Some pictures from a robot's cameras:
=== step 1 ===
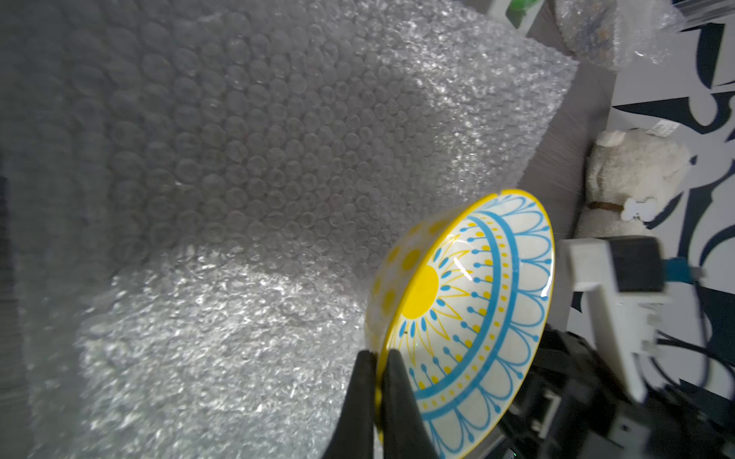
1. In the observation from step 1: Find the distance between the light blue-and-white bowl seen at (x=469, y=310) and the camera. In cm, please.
around 16.1 cm
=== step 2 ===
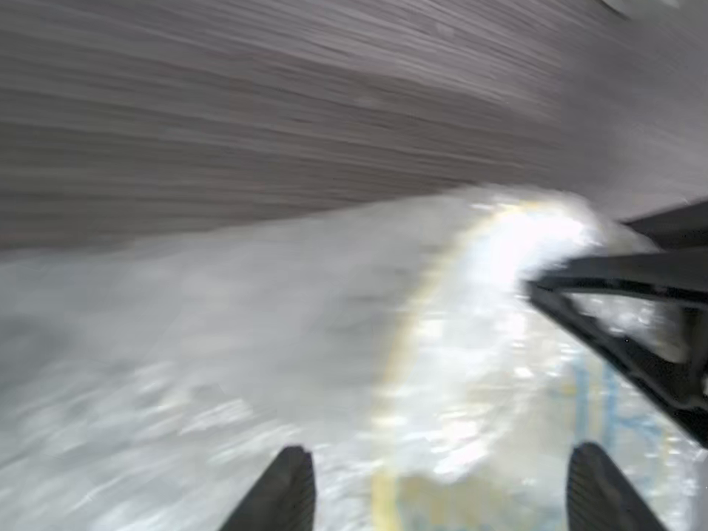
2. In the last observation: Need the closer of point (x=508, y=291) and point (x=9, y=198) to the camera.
point (x=9, y=198)
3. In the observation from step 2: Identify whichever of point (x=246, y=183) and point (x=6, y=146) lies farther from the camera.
point (x=246, y=183)
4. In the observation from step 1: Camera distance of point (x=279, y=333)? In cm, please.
around 15.1 cm
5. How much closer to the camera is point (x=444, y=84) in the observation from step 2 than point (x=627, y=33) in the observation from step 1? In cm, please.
11.9 cm
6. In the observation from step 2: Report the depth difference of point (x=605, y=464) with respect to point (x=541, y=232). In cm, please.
around -7.2 cm
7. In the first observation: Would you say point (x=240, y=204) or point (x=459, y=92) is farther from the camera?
point (x=459, y=92)
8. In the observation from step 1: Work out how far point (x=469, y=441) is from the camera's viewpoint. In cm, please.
around 12.2 cm
